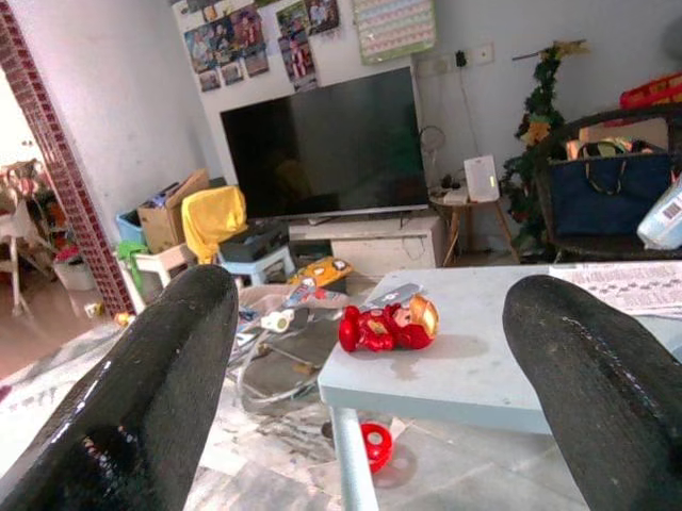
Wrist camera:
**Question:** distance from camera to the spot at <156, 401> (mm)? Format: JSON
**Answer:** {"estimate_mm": 60}

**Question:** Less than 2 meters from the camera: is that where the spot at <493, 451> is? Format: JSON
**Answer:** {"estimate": true}

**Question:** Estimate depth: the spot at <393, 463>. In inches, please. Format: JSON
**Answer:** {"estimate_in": 44.4}

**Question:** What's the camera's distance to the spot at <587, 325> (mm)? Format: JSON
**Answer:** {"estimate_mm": 75}

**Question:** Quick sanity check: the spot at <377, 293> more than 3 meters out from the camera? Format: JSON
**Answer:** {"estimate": false}

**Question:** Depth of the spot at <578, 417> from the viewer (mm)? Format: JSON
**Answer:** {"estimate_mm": 74}

